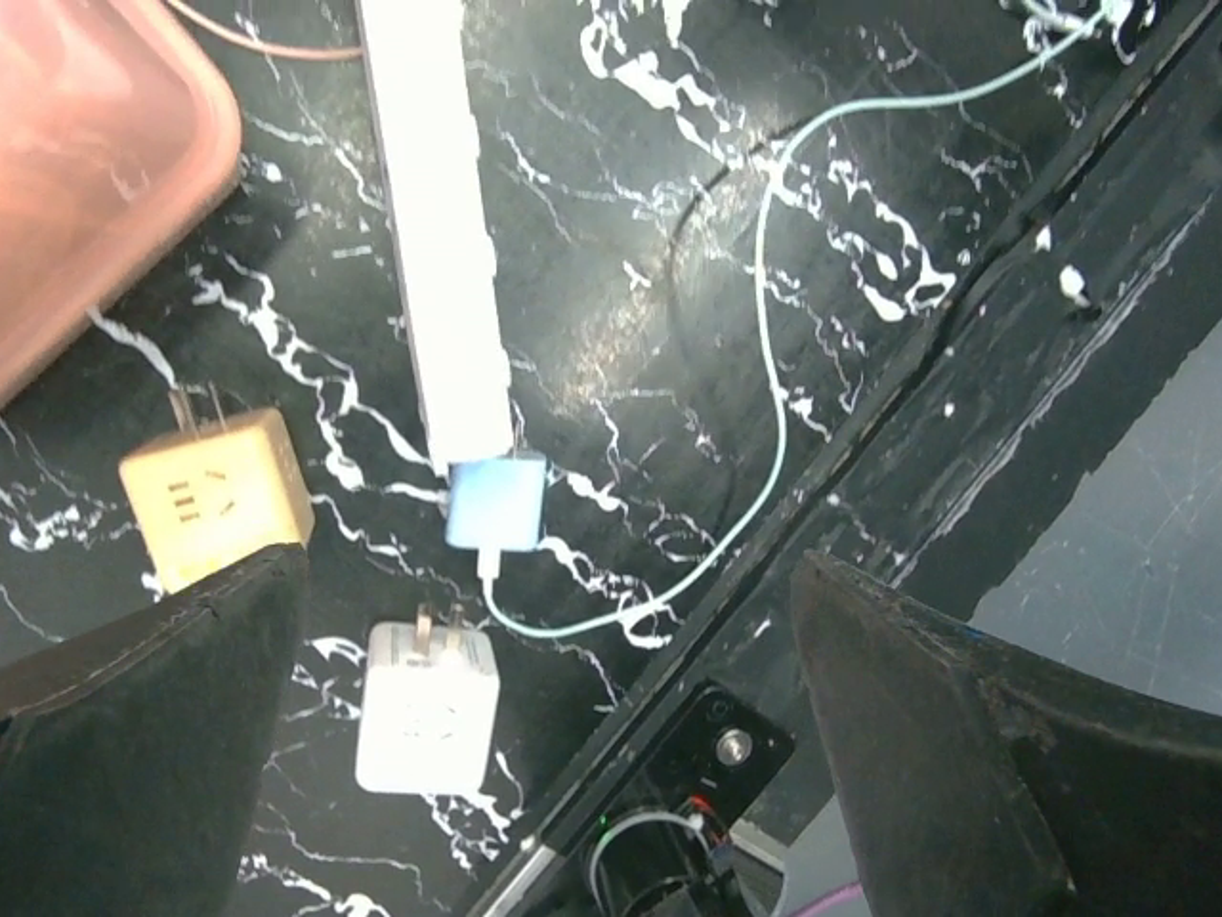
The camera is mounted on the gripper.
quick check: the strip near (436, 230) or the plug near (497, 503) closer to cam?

the strip

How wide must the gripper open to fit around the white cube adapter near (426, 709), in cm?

5.6 centimeters

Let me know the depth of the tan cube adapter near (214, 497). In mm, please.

314 millimeters

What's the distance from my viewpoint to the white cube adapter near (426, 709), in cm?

35.1 centimeters

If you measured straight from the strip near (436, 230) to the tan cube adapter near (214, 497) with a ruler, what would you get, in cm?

13.2 centimeters

